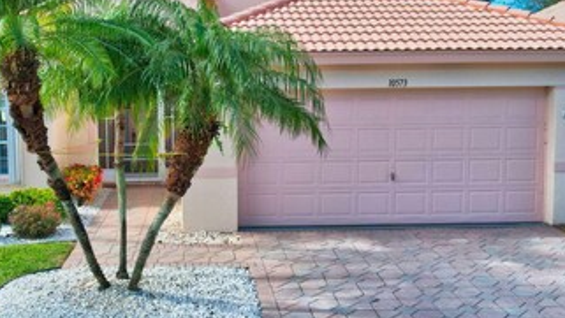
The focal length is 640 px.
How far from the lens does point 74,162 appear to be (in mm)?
15222

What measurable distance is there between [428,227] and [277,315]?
18.4 feet

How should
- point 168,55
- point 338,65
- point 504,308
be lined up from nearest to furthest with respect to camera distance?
point 168,55 → point 504,308 → point 338,65

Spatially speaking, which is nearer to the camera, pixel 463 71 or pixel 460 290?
pixel 460 290

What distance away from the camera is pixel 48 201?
40.0 feet

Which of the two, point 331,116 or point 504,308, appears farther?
point 331,116

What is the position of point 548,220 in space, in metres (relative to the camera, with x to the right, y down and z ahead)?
(4.87, 1.13, 13.02)

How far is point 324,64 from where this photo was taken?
11784 mm

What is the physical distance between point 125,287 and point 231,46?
359 centimetres

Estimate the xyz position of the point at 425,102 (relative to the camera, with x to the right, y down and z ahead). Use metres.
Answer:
(2.60, -1.06, 12.55)

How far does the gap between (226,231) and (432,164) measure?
4091mm

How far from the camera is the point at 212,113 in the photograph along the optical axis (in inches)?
286

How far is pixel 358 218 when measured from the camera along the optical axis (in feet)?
41.4

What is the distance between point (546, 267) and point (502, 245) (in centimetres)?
129

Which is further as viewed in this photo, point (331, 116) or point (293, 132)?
point (331, 116)

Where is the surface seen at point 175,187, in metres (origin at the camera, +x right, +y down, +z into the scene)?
(-1.31, 0.34, 7.70)

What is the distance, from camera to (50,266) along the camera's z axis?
30.8 ft

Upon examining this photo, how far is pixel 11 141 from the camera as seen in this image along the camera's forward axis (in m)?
13.7

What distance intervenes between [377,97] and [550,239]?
378 cm

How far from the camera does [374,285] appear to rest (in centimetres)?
909

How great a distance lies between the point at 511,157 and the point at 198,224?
605 centimetres

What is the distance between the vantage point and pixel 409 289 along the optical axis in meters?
9.01

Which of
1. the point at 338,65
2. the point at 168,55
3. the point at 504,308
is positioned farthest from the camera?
the point at 338,65
